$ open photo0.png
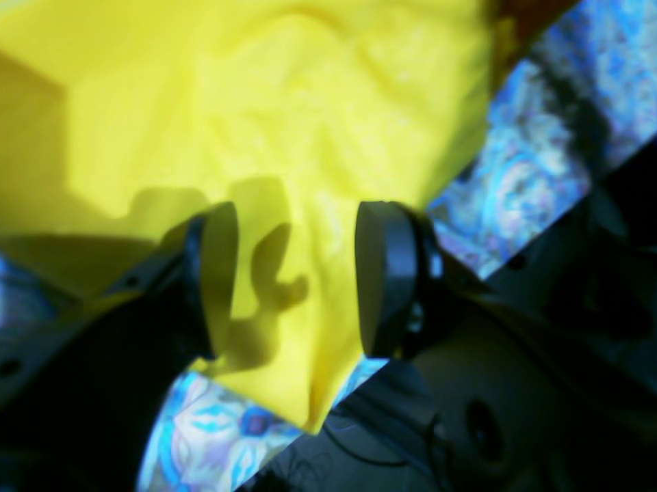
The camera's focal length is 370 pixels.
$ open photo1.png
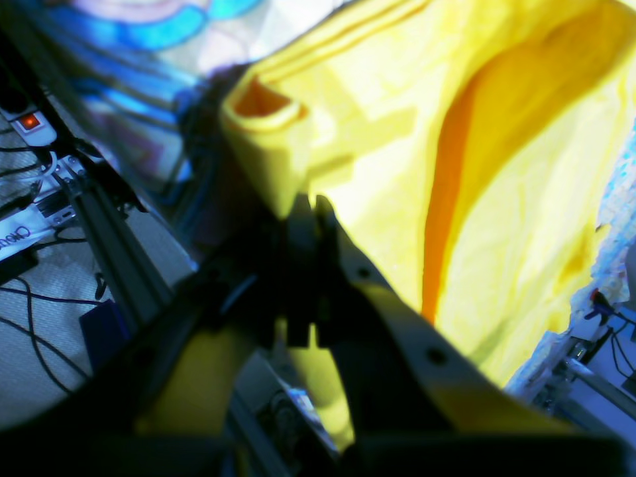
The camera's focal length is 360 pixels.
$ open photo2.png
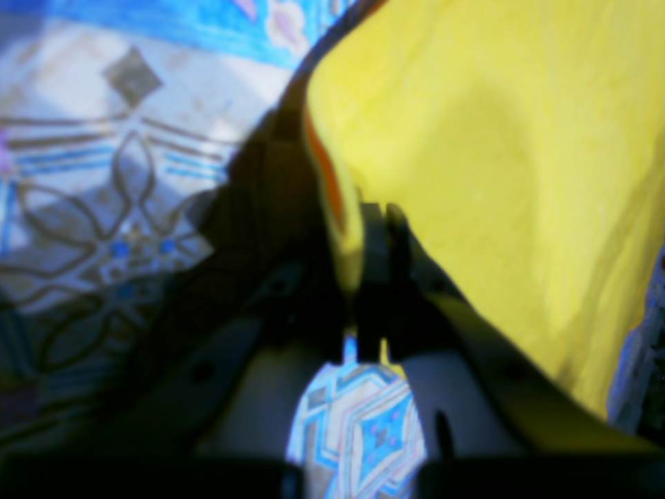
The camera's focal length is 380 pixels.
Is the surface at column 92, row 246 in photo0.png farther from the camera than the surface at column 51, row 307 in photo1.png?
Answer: no
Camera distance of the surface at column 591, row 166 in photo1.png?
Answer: 32.3cm
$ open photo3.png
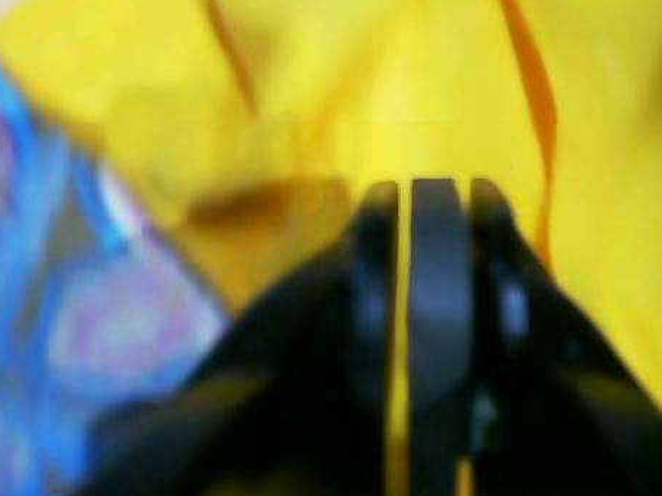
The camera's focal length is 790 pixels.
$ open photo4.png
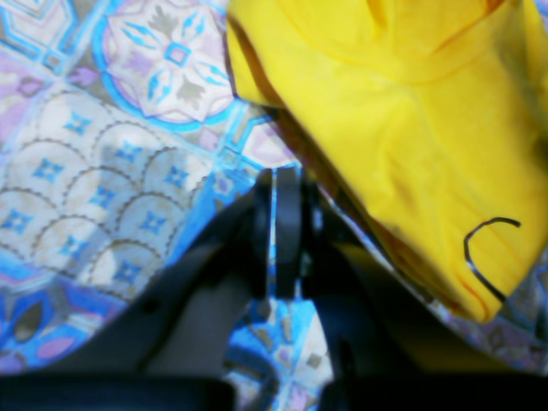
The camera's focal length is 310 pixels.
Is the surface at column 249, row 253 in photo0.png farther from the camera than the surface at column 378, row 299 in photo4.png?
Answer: yes
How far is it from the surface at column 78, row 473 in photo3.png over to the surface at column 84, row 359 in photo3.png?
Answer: 2.6cm
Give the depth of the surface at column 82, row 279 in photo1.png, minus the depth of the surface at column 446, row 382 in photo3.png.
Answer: 71.0cm
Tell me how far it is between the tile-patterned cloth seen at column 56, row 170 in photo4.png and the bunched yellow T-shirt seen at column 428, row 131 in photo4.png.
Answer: 21.3cm
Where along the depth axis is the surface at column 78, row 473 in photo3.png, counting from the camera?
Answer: 18.4cm
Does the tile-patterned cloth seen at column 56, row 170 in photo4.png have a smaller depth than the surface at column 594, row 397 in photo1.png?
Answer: yes
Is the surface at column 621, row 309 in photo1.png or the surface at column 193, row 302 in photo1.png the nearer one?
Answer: the surface at column 193, row 302 in photo1.png
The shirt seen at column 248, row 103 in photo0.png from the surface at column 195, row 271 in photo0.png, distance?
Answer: 10.7cm
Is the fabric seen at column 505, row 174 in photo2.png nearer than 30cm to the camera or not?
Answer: yes
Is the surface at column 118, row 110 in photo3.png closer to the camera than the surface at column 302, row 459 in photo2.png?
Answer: no
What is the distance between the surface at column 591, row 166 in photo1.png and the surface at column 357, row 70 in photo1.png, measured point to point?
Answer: 30.3cm
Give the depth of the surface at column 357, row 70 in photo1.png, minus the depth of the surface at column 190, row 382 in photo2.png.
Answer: 5.4cm
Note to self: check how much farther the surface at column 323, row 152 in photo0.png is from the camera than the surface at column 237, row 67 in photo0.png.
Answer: 2.8cm
